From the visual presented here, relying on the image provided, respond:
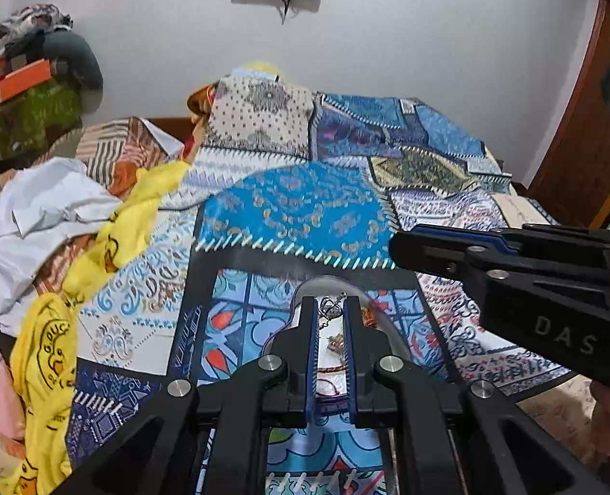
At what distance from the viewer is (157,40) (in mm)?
1033

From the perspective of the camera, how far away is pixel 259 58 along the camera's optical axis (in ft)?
3.926

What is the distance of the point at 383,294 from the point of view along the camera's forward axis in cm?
26.6

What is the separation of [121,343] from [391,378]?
248 millimetres

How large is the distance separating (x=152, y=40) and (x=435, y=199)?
1460 mm

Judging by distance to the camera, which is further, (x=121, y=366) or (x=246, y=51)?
(x=246, y=51)

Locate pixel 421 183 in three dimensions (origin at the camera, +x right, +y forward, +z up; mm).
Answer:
(200, 475, 110)

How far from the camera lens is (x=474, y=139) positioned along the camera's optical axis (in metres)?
0.730

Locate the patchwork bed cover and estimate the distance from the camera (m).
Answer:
[293, 211], 0.325 m

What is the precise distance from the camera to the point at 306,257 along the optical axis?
27.8 cm

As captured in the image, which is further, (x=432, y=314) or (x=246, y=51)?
(x=246, y=51)

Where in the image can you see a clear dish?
(382,321)

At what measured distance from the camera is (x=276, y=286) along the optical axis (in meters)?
0.251

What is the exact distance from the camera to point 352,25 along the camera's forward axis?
3.639 ft

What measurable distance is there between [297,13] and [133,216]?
126.0cm

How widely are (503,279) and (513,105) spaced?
208.7 centimetres

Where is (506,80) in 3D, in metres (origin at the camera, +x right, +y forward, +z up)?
(1.225, 1.296, 1.032)

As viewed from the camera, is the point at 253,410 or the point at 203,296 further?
the point at 203,296

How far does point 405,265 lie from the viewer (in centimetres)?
13.7
